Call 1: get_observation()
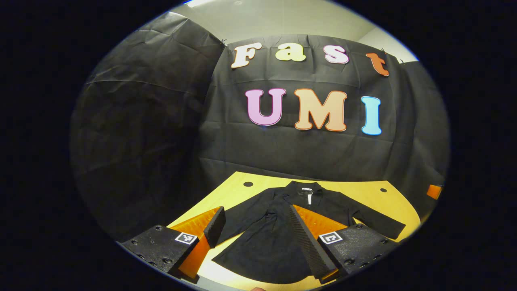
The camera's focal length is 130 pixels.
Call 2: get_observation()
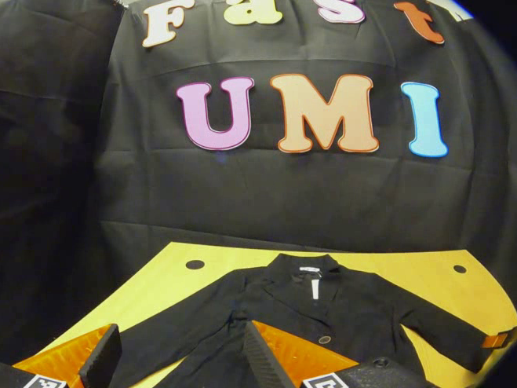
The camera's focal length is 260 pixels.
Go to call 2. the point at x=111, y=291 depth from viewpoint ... 93.5 cm.
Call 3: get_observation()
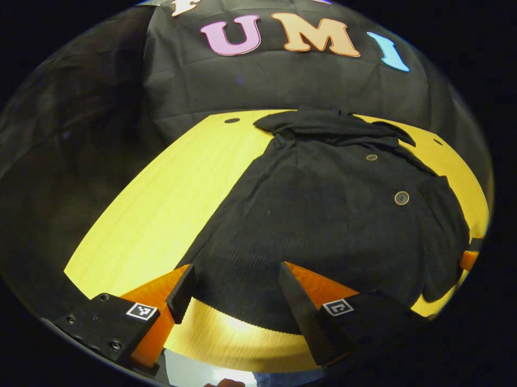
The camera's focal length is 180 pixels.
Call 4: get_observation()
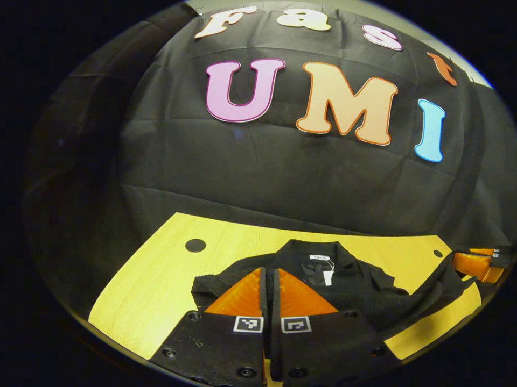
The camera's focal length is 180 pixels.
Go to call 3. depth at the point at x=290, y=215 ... 18.4 cm.
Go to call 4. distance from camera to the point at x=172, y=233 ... 39.8 cm.
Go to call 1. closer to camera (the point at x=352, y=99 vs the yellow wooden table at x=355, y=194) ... The yellow wooden table at x=355, y=194.
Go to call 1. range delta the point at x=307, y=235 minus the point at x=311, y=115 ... -67.1 cm.
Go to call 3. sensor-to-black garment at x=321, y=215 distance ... 18.0 cm.
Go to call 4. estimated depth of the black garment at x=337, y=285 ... 28.1 cm.
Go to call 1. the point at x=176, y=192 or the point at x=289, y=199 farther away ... The point at x=176, y=192.
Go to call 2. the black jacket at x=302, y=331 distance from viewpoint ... 37.2 cm.
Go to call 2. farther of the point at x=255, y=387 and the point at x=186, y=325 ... The point at x=186, y=325.
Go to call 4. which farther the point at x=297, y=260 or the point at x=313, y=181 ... The point at x=313, y=181.
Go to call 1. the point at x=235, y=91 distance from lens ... 92.3 cm.
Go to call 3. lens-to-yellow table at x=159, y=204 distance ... 21.4 cm.
